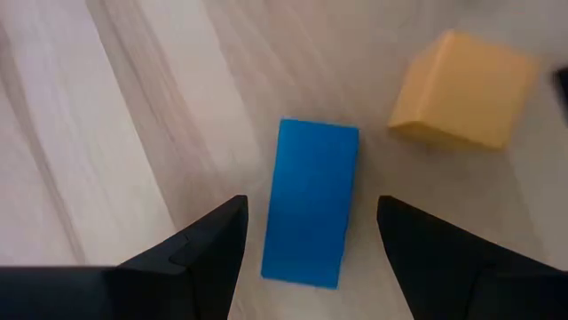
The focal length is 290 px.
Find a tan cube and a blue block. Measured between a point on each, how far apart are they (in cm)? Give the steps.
Tan cube: pixel (470, 78), depth ≈ 8.5 cm
Blue block: pixel (318, 146), depth ≈ 10.1 cm
Offset across the image ≈ 4.8 cm
Depth offset = 10.1 - 8.5 = 1.6 cm
Straight-line distance = √(offset across the image² + depth offset²) = √(4.8² + 1.6²) = 5.1 cm
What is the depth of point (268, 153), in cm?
11.5
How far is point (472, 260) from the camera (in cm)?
6.0
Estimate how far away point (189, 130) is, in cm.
11.6
